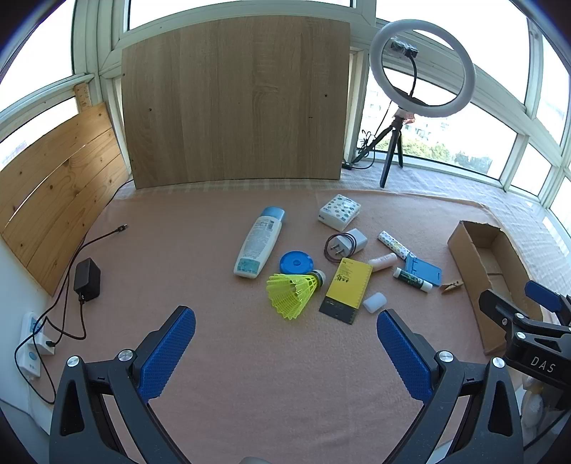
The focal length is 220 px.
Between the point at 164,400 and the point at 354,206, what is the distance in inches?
17.28

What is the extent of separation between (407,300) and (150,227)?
49.0 centimetres

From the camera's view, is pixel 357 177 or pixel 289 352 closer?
pixel 289 352

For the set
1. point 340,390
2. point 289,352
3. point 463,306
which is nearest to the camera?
point 340,390

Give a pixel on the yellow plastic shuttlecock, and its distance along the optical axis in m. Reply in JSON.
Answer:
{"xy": [293, 291], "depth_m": 0.269}

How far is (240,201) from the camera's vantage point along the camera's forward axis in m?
0.448

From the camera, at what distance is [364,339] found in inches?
9.96

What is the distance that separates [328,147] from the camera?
473mm

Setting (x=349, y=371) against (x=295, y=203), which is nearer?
(x=349, y=371)

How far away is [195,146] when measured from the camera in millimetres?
450

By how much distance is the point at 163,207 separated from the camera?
0.436 metres

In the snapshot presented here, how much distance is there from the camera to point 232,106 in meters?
0.404

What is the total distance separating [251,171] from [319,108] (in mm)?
217

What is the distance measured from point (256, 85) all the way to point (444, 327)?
1.880ft

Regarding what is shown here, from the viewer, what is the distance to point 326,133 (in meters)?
0.452

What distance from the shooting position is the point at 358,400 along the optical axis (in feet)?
0.647

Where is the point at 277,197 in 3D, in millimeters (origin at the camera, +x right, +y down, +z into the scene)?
(-20, -96, 460)

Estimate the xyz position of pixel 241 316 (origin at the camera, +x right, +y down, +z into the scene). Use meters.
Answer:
(-0.060, 0.097, 0.275)
